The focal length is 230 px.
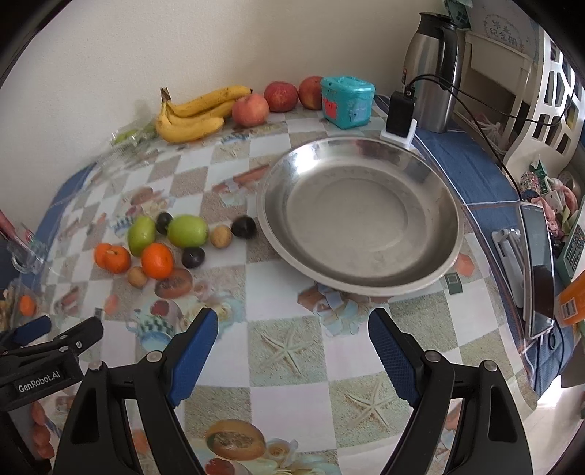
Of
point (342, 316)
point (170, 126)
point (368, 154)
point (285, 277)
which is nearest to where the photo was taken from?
point (342, 316)

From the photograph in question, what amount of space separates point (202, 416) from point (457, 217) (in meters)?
0.32

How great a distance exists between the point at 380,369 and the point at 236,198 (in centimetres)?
25.4

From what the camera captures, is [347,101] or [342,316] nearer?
[342,316]

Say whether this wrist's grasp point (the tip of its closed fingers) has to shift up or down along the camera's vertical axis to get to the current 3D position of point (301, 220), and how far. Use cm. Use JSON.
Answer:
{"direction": "up", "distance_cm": 7.1}

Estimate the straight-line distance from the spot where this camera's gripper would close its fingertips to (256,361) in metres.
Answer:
0.08

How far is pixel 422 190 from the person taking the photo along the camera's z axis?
25.0 cm

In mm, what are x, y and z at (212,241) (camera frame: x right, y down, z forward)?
(-85, -10, 231)

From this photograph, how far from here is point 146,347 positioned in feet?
0.60

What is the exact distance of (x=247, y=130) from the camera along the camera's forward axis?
374 mm

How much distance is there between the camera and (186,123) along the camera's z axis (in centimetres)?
38.3

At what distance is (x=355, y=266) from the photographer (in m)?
0.21

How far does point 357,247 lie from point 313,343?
0.11m

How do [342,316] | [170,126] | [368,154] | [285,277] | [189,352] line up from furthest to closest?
[170,126] > [368,154] > [285,277] > [342,316] > [189,352]

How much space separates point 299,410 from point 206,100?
534 mm

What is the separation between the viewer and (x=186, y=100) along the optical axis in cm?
41.8

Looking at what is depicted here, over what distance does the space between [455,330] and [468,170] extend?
0.29 meters

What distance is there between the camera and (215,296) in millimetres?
211

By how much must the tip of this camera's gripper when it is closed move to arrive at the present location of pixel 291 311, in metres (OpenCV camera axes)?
(-0.001, 0.018, 0.069)

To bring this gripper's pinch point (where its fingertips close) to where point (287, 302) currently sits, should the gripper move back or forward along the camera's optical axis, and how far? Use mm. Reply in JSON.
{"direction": "forward", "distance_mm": 74}

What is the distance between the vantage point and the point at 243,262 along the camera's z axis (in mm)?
230

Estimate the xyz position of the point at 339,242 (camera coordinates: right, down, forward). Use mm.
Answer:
(50, -9, 231)

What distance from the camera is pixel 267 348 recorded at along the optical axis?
181 millimetres

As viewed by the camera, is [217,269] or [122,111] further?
[122,111]

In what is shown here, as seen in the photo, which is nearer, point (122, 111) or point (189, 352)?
point (189, 352)

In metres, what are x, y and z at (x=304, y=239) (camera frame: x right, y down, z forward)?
(0.014, -0.012, 0.236)

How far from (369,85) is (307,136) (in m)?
0.15
